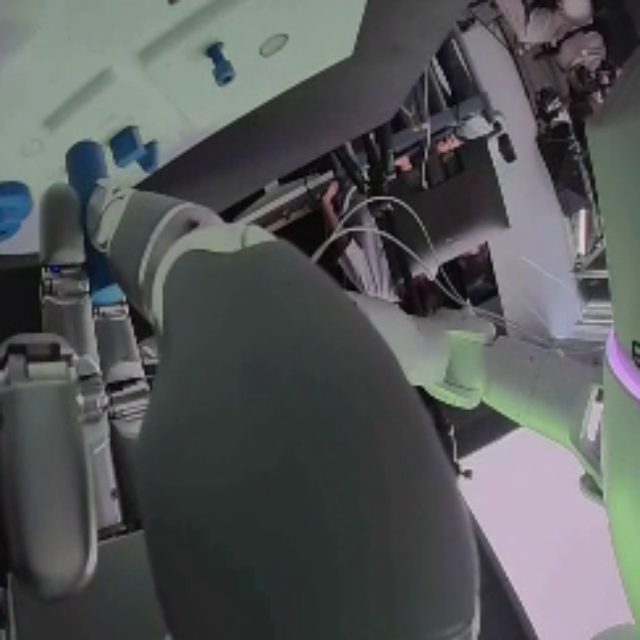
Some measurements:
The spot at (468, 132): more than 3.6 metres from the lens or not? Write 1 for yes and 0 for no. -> 0
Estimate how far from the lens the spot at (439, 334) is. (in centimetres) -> Its depth is about 48.3 centimetres.
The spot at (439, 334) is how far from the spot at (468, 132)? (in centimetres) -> Around 128.2 centimetres.
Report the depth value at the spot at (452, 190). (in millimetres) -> Around 1509 millimetres.
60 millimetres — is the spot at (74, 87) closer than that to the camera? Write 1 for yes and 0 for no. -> 0
